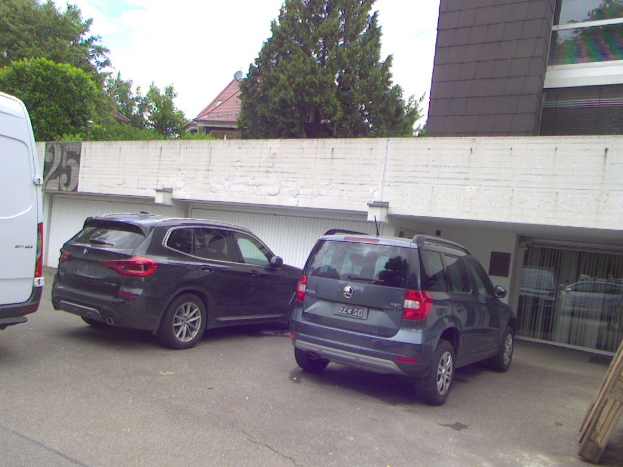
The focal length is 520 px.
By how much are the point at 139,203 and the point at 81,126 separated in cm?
424

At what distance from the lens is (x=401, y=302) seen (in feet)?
16.6

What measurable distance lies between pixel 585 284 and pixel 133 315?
8658 mm

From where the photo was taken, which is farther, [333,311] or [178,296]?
[178,296]

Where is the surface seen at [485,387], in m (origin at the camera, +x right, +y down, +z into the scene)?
(2.16, 1.84, 6.38)

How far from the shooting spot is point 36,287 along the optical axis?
5.42m

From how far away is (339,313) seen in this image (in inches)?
214

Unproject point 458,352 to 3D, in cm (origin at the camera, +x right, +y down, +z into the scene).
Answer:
(159, 124, 558)

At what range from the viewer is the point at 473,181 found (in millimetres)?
8652

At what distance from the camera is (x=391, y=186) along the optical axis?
30.8ft

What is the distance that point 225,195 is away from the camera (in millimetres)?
11315

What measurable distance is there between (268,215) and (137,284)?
5657 mm

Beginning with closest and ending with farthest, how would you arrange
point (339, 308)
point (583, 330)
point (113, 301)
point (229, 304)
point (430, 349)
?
point (430, 349) → point (339, 308) → point (113, 301) → point (229, 304) → point (583, 330)

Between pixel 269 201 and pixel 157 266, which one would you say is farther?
pixel 269 201

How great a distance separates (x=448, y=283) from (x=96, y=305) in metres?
4.01

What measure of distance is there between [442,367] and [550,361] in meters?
4.44

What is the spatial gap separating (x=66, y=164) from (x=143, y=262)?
9.55m

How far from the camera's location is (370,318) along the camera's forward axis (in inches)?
205

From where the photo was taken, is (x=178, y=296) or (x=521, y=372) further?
(x=521, y=372)

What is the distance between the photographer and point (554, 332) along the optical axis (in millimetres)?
10452

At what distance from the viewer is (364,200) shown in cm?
963

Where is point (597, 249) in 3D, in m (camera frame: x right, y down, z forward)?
(5.53, 0.30, 10.12)

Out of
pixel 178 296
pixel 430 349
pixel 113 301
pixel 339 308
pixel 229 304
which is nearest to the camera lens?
pixel 430 349
